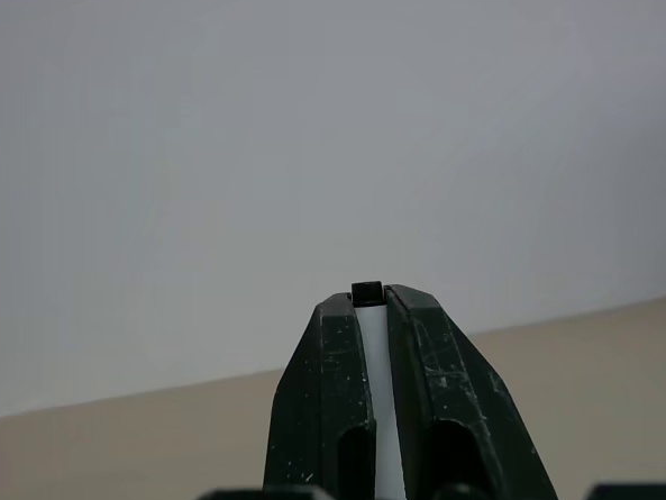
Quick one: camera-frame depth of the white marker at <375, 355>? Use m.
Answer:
About 0.089 m from the camera.
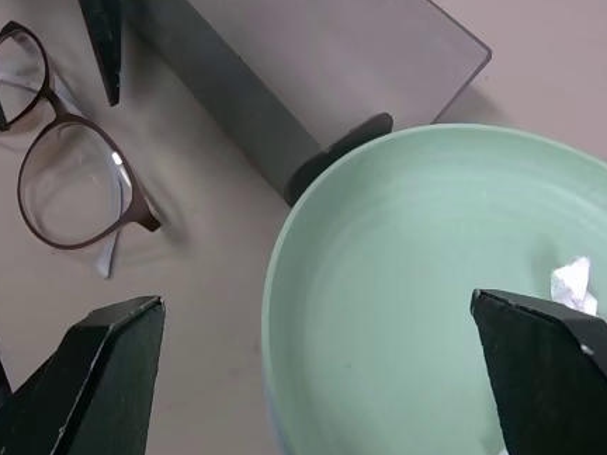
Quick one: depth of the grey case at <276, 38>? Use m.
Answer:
About 0.307 m from the camera.
